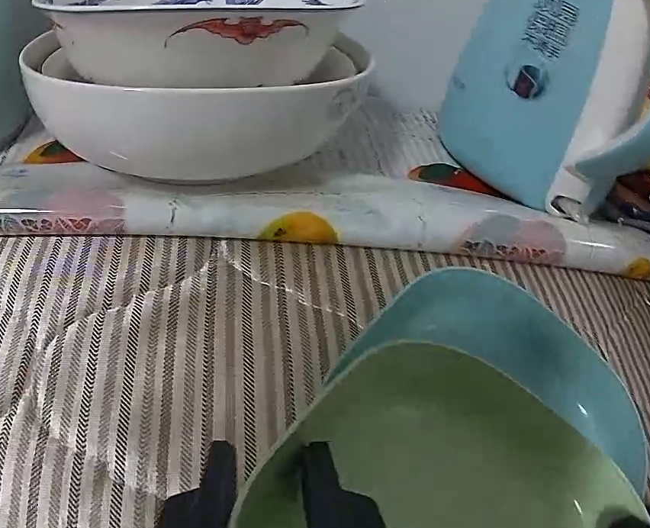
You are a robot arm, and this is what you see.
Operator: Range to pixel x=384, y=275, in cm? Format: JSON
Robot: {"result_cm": 23.7}
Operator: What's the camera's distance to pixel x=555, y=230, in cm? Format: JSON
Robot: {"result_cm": 25.9}
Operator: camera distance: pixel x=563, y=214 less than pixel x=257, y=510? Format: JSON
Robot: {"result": false}
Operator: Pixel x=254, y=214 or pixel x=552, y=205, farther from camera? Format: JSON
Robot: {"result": "pixel x=552, y=205"}
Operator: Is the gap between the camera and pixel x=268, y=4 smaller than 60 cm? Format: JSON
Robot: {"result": true}
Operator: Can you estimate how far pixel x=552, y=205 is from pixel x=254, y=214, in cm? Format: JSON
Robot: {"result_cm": 20.1}
